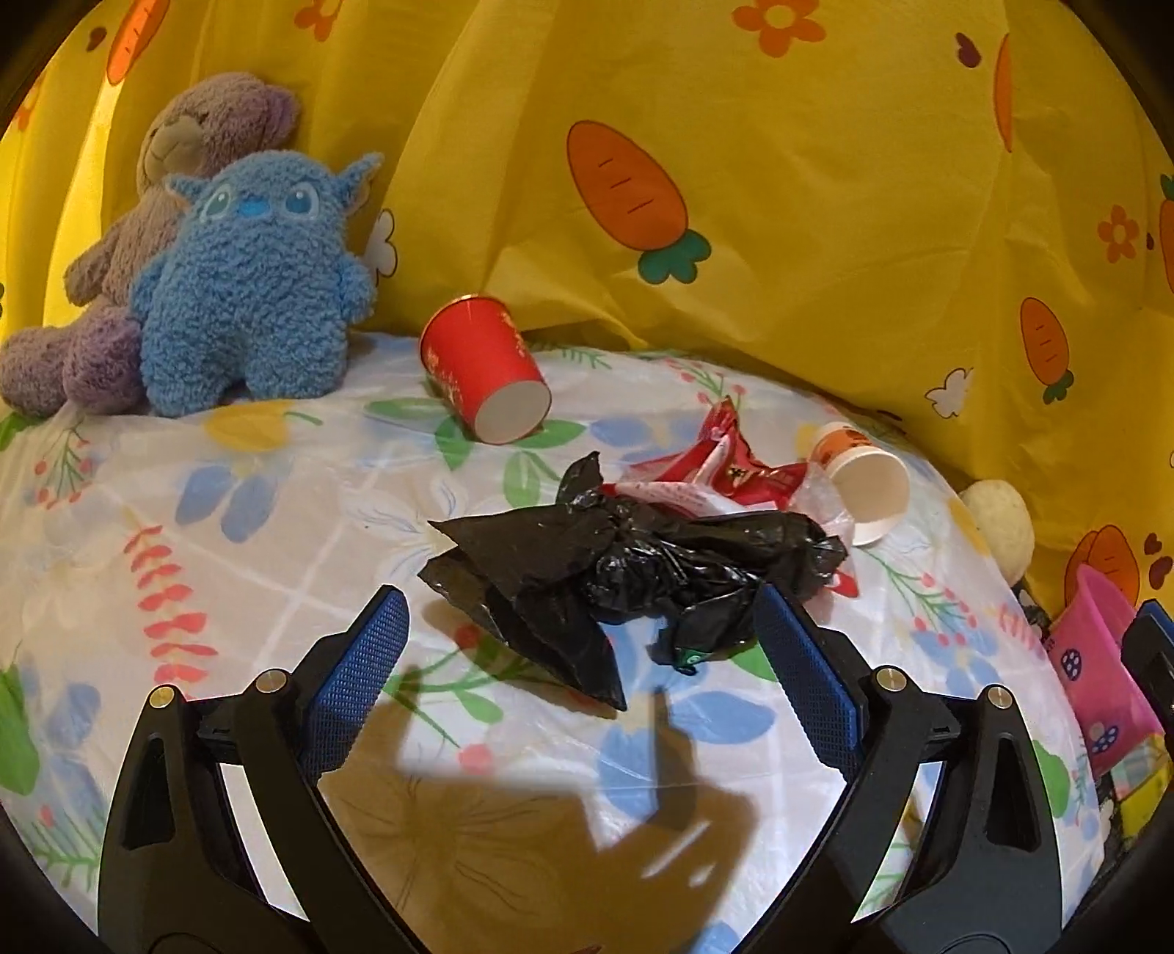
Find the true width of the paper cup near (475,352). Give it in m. 0.058 meters.
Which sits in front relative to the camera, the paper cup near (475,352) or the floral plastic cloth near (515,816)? The floral plastic cloth.
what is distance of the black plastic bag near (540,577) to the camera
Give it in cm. 15.0 centimeters.
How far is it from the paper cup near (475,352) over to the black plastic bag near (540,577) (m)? 0.159 meters.
